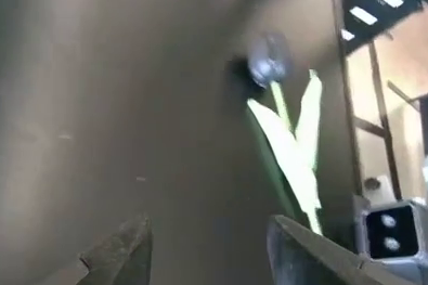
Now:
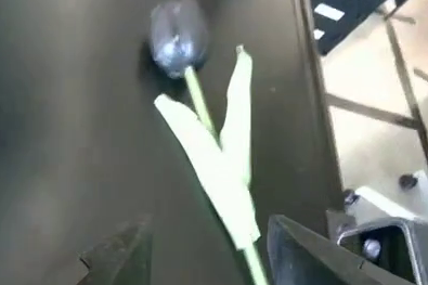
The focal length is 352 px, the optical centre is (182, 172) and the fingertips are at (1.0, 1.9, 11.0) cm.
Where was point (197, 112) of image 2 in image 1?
[279, 112]
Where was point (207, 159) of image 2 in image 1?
[286, 148]
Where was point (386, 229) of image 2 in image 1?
[396, 210]
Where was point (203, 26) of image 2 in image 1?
[289, 53]
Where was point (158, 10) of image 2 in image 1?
[259, 37]
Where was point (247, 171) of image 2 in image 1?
[314, 159]
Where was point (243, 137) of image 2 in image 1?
[312, 135]
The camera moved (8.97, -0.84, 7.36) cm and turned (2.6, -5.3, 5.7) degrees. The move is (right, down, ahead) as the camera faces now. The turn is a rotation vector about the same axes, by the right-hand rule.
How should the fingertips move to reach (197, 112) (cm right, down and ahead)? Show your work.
Match in image 1: (279, 112)
Lens distortion: small
Without the rotation = (279, 112) rotated by (-2.6, 5.3, -5.7) degrees = (308, 116)
Parallax in x = 308 - 197 = 111 px
Pixels from centre = 308 - 182 = 126 px
Depth = (focal length · move right - pixels from centre · move ahead) / parallax = (352 · 8.97 - 126 · 7.36) / 111 = (3157.44 - 927.36) / 111 = 2230.08 / 111 = 20.1 cm
Right of the camera = (x - centre x) · depth / focal length = (197 - 182) · 20.1 / 352 = 0.9 cm
Down from the camera = (y - centre y) · depth / focal length = (112 - 172) · 20.1 / 352 = -3.4 cm
Offset = (right, down, depth) - fingertips = (0.9, -3.4, 20.1) - (1.0, 1.9, 11.0) = (-0.1, -5.3, 9.1) cm
Between the fingers? no
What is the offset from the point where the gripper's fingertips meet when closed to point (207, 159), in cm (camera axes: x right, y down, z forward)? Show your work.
Match in image 1: (286, 148)
Lens distortion: small
Without the rotation = (286, 148) rotated by (-2.6, 5.3, -5.7) degrees = (320, 151)
Parallax in x = 320 - 207 = 113 px
Pixels from centre = 320 - 182 = 138 px
Depth = (focal length · move right - pixels from centre · move ahead) / parallax = (352 · 8.97 - 138 · 7.36) / 113 = (3157.44 - 1015.68) / 113 = 2141.76 / 113 = 19.0 cm
Right of the camera = (x - centre x) · depth / focal length = (207 - 182) · 19.0 / 352 = 1.3 cm
Down from the camera = (y - centre y) · depth / focal length = (159 - 172) · 19.0 / 352 = -0.7 cm
Offset = (right, down, depth) - fingertips = (1.3, -0.7, 19.0) - (1.0, 1.9, 11.0) = (0.3, -2.6, 8.0) cm
Between the fingers? no
